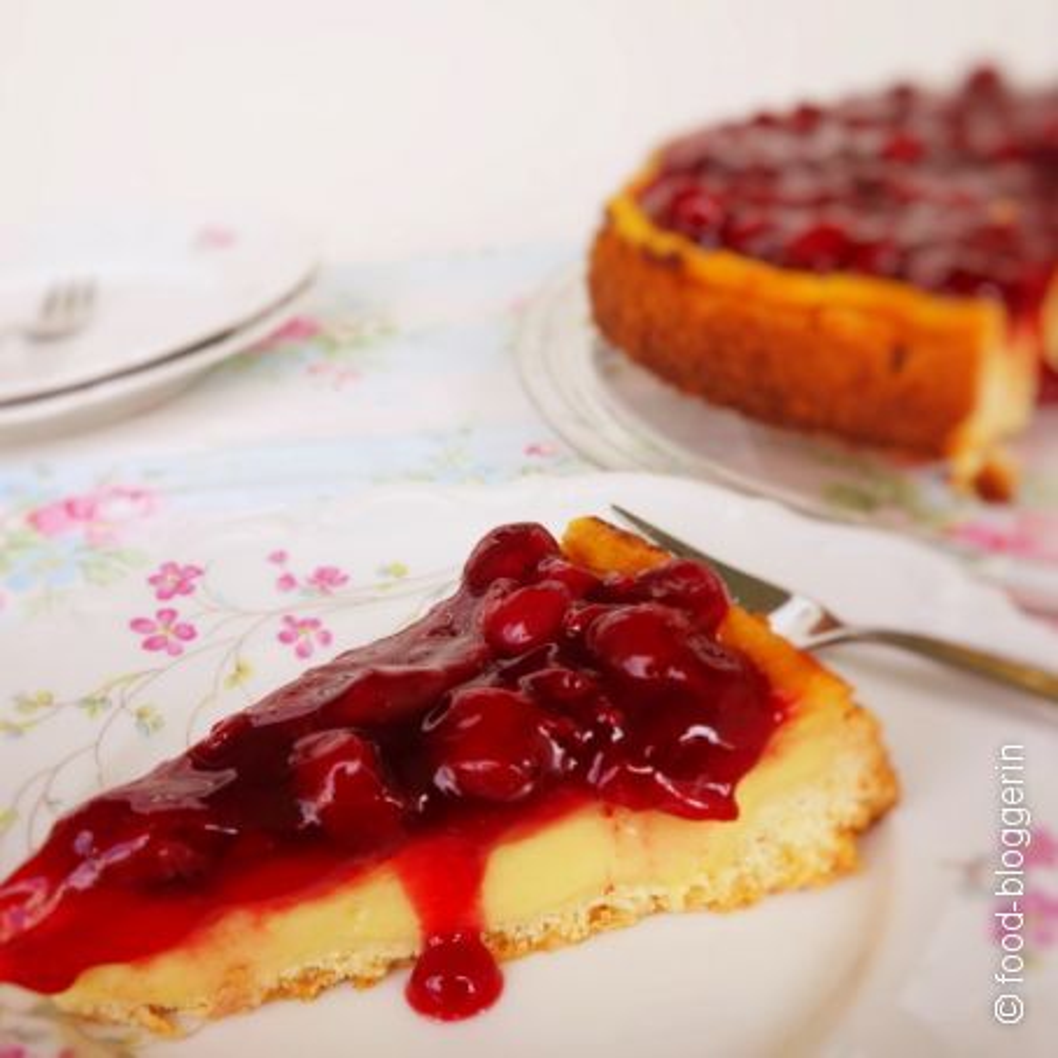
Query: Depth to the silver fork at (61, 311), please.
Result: Roughly 56.8 centimetres from the viewpoint.
